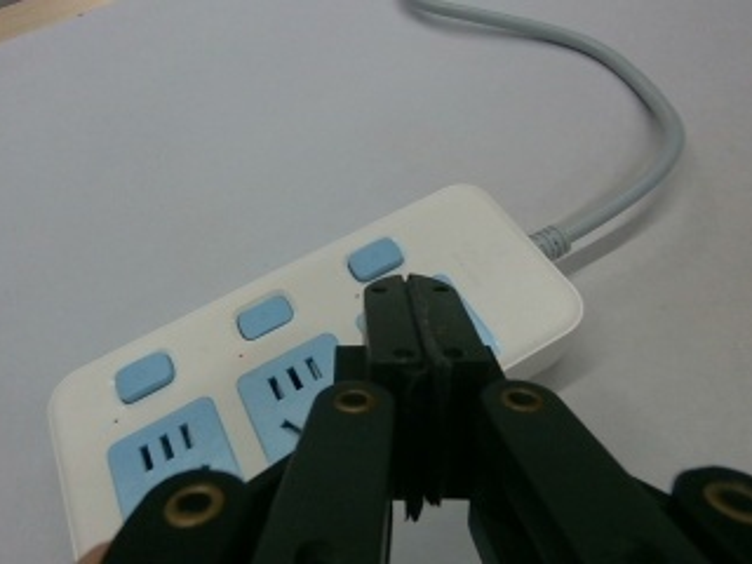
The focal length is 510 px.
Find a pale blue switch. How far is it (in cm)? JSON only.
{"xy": [377, 259], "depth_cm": 17.6}
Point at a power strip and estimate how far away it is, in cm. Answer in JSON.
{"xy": [193, 400], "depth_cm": 15.7}
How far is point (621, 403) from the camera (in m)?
0.173
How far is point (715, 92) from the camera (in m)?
0.250
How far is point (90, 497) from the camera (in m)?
0.144
